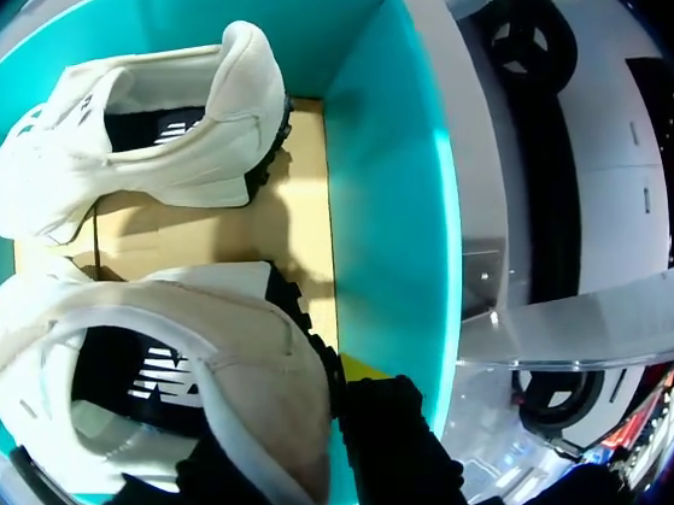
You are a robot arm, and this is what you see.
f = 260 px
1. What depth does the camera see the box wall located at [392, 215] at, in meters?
Depth: 0.129 meters.
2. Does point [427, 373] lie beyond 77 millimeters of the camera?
yes
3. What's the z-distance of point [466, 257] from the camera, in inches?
Looks like 11.4 inches.
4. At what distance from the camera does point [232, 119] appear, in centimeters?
Its depth is about 9.2 centimeters.
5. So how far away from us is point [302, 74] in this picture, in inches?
The depth is 6.6 inches.
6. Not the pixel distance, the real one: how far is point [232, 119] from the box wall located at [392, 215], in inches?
About 3.5 inches apart.
